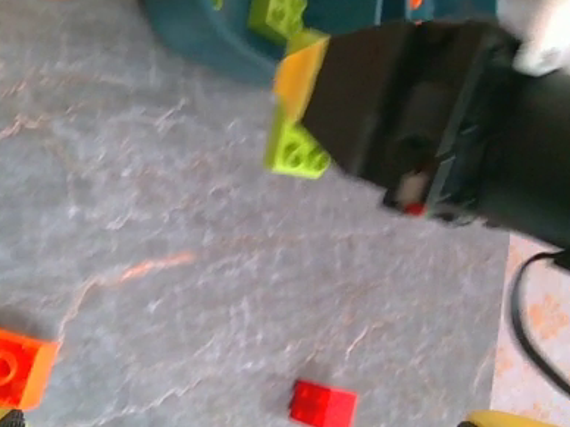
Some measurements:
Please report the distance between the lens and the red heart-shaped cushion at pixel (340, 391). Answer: Can't see any red heart-shaped cushion.
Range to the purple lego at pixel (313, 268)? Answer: Purple lego not found.
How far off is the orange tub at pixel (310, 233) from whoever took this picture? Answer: Orange tub not found.
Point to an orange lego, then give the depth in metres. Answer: (6, 367), 0.254 m
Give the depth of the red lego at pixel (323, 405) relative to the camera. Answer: 0.427 m.
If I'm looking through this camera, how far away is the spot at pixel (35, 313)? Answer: 0.285 m.
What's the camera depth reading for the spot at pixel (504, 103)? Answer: 0.194 m.
